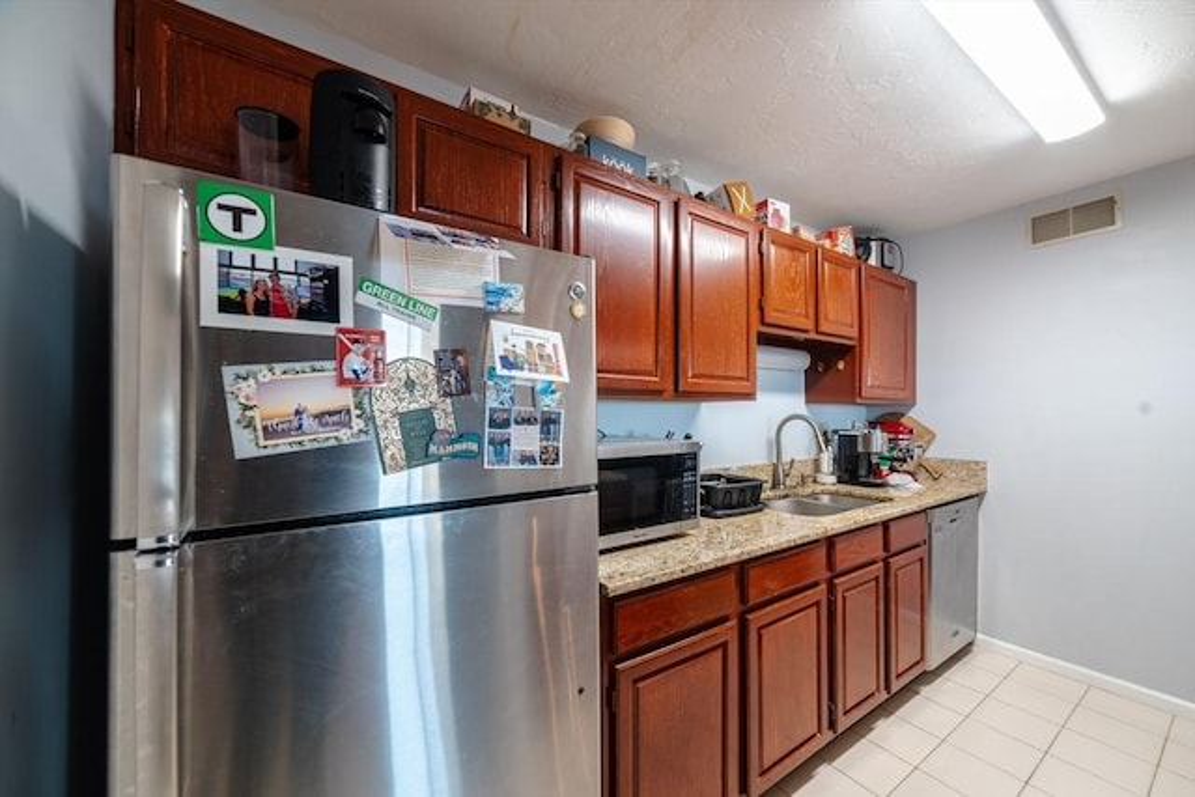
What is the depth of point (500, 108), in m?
1.415
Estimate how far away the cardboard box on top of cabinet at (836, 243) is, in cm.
250.8
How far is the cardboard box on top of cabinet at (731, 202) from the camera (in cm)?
202.1
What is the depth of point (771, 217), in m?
2.154
